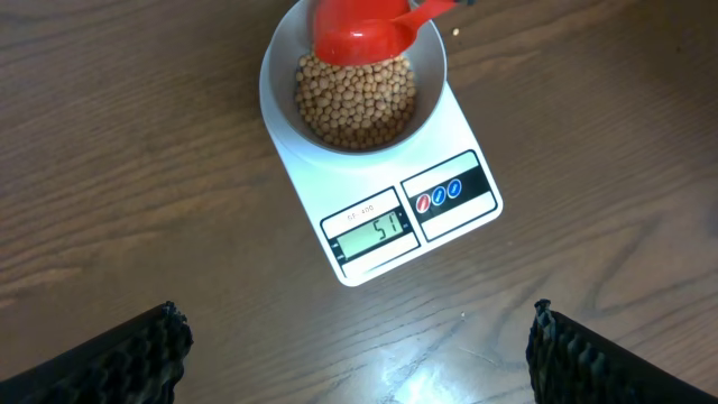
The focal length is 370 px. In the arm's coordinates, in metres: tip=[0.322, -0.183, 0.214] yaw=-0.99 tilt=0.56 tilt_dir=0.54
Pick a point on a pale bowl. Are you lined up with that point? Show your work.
Pale bowl: at (278, 91)
Going straight down, the gripper lands at: (353, 269)
Error right in the picture ~ -0.053 m
Error up in the picture ~ 0.125 m
Picture right, in the arm's axes = (cos(yaw), sin(yaw)) = (cos(-0.99), sin(-0.99)) = (0.549, -0.836)
Picture up, in the arm's axes = (-sin(yaw), cos(yaw)) = (0.836, 0.549)
Move = error right * picture right + error up * picture up = -0.053 * (0.549, -0.836) + 0.125 * (0.836, 0.549) = (0.075, 0.113) m
New position = tip + move = (0.322, -0.183) + (0.075, 0.113) = (0.397, -0.070) m
Length of the move = sqrt(0.075**2 + 0.113**2) = 0.136 m
Lined up (within 0.02 m)? 0.136 >= 0.02, so no
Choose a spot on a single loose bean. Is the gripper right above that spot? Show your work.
Single loose bean: at (457, 31)
Going straight down, the gripper lands at: (353, 269)
Error right in the picture ~ 0.092 m
Error up in the picture ~ 0.213 m
Picture right, in the arm's axes = (cos(yaw), sin(yaw)) = (cos(-0.99), sin(-0.99)) = (0.549, -0.836)
Picture up, in the arm's axes = (-sin(yaw), cos(yaw)) = (0.836, 0.549)
Move = error right * picture right + error up * picture up = 0.092 * (0.549, -0.836) + 0.213 * (0.836, 0.549) = (0.229, 0.040) m
New position = tip + move = (0.322, -0.183) + (0.229, 0.040) = (0.551, -0.143) m
Length of the move = sqrt(0.229**2 + 0.040**2) = 0.232 m
Lined up (within 0.02 m)? 0.232 >= 0.02, so no
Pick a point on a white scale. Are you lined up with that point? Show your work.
White scale: at (336, 184)
Going straight down, the gripper lands at: (353, 269)
Error right in the picture ~ -0.015 m
Error up in the picture ~ 0.068 m
Picture right, in the arm's axes = (cos(yaw), sin(yaw)) = (cos(-0.99), sin(-0.99)) = (0.549, -0.836)
Picture up, in the arm's axes = (-sin(yaw), cos(yaw)) = (0.836, 0.549)
Move = error right * picture right + error up * picture up = -0.015 * (0.549, -0.836) + 0.068 * (0.836, 0.549) = (0.049, 0.050) m
New position = tip + move = (0.322, -0.183) + (0.049, 0.050) = (0.371, -0.133) m
Length of the move = sqrt(0.049**2 + 0.050**2) = 0.070 m
Lined up (within 0.02 m)? 0.070 >= 0.02, so no
